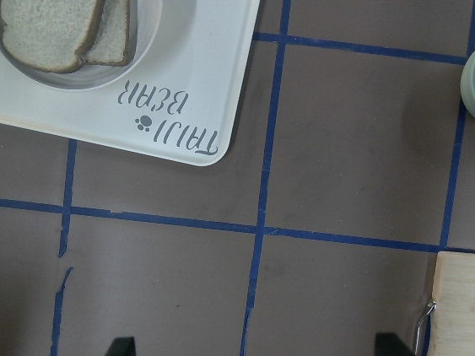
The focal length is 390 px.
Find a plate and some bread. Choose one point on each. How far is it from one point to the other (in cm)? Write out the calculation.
Plate: pixel (143, 21), depth ≈ 47.6 cm
Bread: pixel (48, 34), depth ≈ 43.4 cm
Difference across the image ≈ 10.3 cm
Depth difference = 47.6 − 43.4 = 4.2 cm
Distance = √(difference across the image² + depth difference²) = √(10.3² + 4.2²) = 11.1 cm
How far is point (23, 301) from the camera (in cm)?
49.7
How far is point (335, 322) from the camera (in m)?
0.508
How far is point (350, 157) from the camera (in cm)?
49.2
